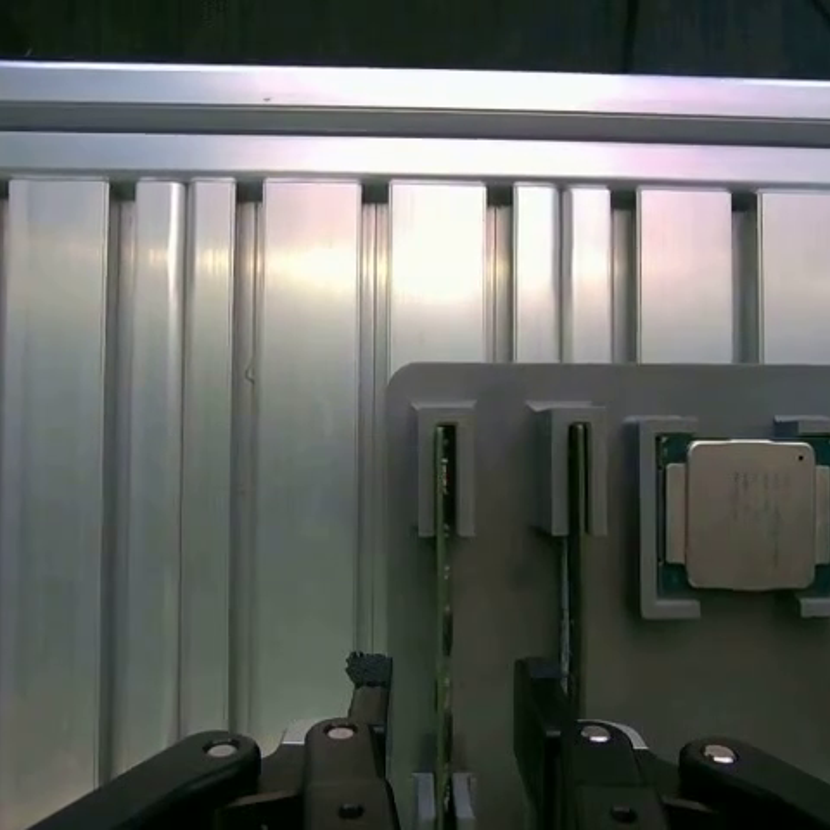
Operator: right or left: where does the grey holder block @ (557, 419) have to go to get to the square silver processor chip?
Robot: Right
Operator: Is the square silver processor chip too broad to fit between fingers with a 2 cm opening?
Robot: Yep
